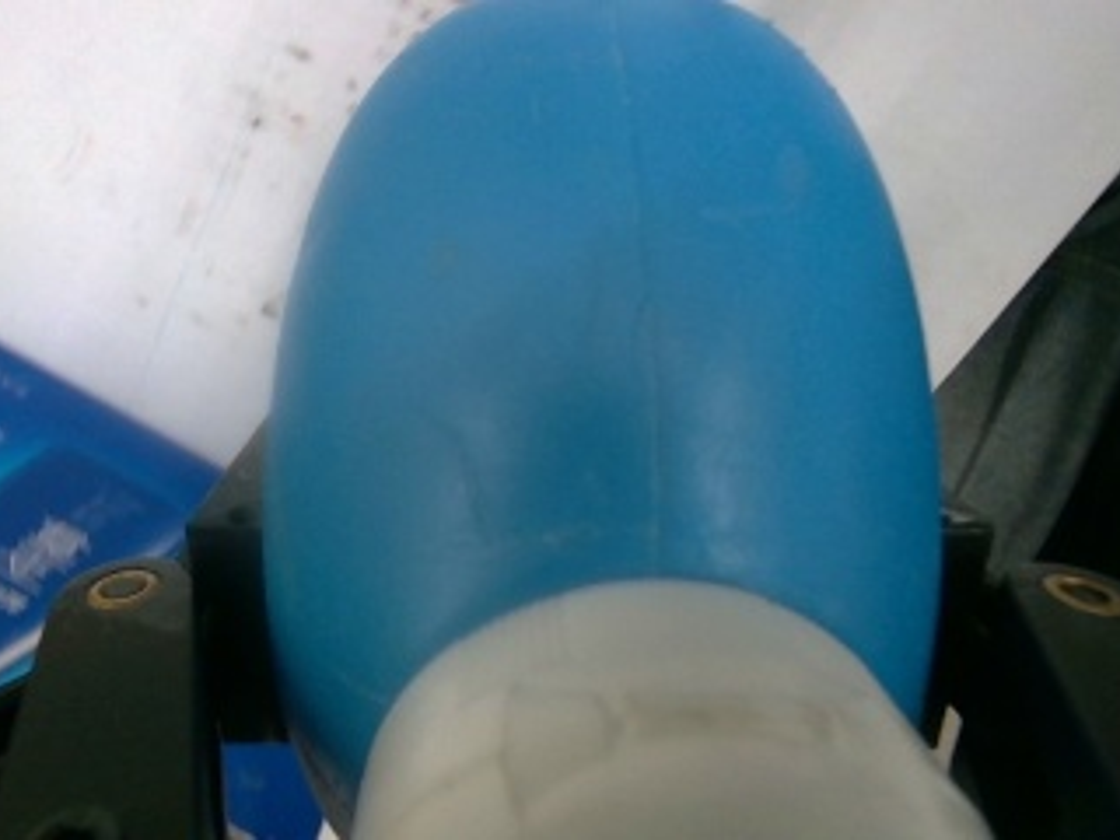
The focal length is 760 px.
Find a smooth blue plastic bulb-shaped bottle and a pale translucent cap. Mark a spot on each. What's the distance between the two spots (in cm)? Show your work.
Smooth blue plastic bulb-shaped bottle: at (603, 393), depth ~ 6.3 cm
Pale translucent cap: at (649, 708), depth ~ 4.9 cm
Gap in the image plane ~ 2.1 cm
Depth gap = 6.3 - 4.9 = 1.4 cm
Straight-line distance = sqrt(gap in the image plane**2 + depth gap**2) = sqrt(2.1**2 + 1.4**2) = 2.5 cm
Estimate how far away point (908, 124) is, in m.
0.275
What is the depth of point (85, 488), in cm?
29.3
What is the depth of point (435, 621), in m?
0.063
